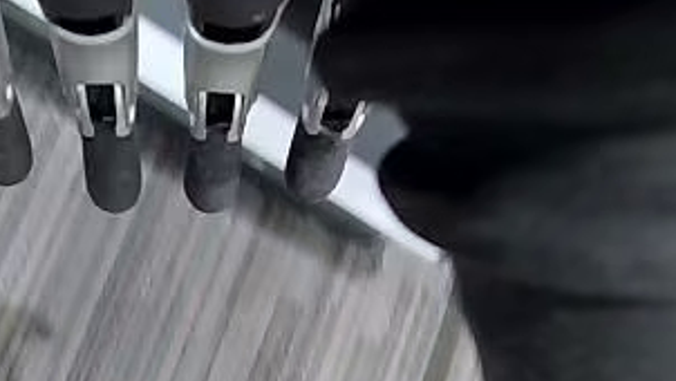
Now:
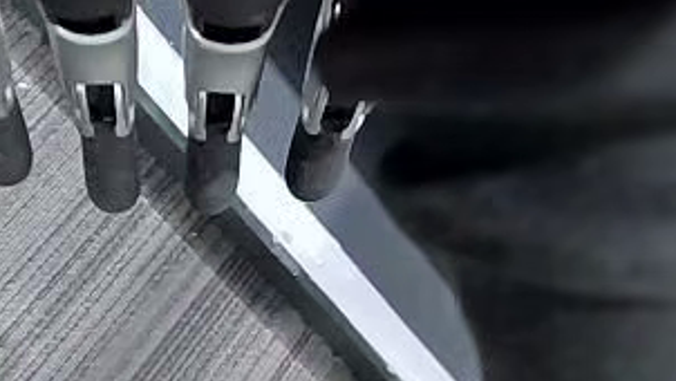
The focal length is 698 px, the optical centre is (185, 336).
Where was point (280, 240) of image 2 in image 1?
hidden
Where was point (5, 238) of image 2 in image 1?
out of view
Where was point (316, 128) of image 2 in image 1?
on the gripper
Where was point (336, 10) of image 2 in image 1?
on the gripper
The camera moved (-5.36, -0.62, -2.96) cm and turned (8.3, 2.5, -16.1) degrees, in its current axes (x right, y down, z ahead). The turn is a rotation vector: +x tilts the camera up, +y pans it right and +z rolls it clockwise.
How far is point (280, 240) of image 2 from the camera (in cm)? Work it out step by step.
In image 1: hidden, so can't triangulate
Depth by eye ≈ 53.9 cm
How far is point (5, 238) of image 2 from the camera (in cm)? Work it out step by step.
In image 1: out of view, so can't triangulate
Depth by eye ≈ 58.3 cm
